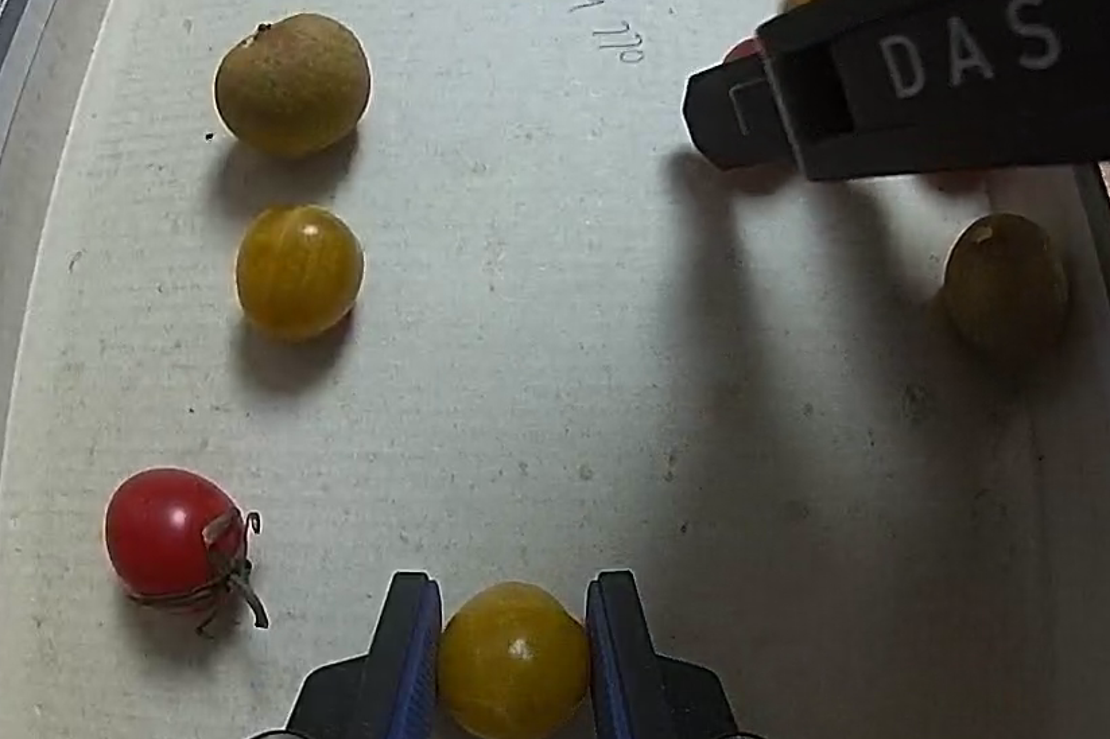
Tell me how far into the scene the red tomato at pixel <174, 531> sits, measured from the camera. 0.113 meters
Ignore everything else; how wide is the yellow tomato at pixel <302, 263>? 0.020 meters
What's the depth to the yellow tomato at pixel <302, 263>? 0.127 meters
